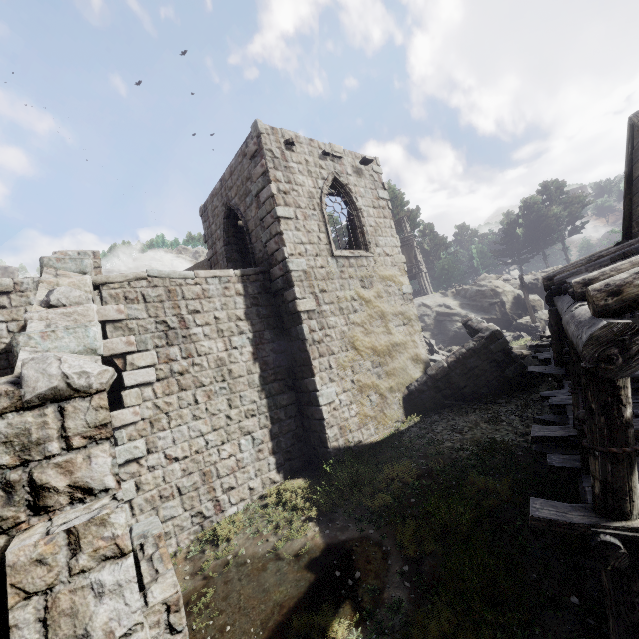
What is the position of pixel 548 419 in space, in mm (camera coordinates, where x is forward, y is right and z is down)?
(7109, 5099, 2233)

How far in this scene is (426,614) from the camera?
4.99m

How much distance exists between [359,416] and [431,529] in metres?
4.09

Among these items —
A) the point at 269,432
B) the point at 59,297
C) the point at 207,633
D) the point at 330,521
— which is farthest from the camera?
the point at 269,432

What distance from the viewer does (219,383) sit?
909 centimetres

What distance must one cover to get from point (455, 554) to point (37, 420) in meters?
6.66

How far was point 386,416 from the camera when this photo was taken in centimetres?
1103

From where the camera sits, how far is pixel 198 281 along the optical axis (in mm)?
9344

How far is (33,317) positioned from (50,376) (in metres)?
2.32

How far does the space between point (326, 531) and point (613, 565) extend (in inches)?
206

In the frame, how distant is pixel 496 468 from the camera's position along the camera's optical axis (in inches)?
310

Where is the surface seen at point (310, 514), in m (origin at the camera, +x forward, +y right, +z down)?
(7.89, -0.23, 4.82)

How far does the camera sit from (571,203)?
4228 centimetres

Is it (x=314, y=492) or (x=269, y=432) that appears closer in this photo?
(x=314, y=492)

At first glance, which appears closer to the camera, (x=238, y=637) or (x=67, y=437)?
(x=67, y=437)

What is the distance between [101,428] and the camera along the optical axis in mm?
3172

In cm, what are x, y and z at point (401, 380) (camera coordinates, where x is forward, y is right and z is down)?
(1189, 307, 229)

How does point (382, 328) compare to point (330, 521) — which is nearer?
point (330, 521)

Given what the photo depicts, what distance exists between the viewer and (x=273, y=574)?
21.0ft

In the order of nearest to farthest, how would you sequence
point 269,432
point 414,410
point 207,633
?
1. point 207,633
2. point 269,432
3. point 414,410

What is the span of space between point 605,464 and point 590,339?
5.06 ft

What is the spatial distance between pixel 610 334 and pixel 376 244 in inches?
391

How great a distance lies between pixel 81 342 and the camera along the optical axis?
13.8 ft
